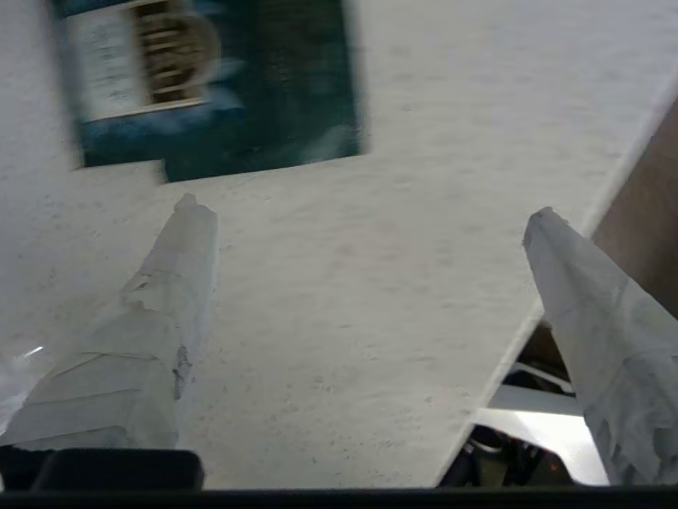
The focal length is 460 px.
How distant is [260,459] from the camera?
0.220 m

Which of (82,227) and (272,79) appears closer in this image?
(272,79)

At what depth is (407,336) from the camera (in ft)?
0.646

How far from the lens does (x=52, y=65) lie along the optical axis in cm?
17.9

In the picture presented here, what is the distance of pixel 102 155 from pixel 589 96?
18.7cm

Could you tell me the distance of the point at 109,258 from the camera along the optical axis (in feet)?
0.651

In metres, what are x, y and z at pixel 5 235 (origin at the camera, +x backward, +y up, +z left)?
(-0.200, 0.008, 0.149)

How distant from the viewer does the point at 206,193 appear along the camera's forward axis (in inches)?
7.40

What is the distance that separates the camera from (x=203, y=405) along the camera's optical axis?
0.703 feet

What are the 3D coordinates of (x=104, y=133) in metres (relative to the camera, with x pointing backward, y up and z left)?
(-0.175, 0.047, 0.091)

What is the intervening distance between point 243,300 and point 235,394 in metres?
0.047

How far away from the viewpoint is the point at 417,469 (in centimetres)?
21.4

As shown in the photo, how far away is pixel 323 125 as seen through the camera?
0.171 m

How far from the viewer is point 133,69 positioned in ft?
0.542

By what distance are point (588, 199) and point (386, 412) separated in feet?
0.406

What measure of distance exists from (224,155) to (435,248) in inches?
3.56

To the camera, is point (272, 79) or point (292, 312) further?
point (292, 312)

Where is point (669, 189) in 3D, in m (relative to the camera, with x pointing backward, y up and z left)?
(-0.909, 0.131, -0.659)

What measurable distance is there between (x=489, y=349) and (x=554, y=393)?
2.429 ft

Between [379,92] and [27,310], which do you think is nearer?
[379,92]

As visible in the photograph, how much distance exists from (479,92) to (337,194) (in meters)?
0.066
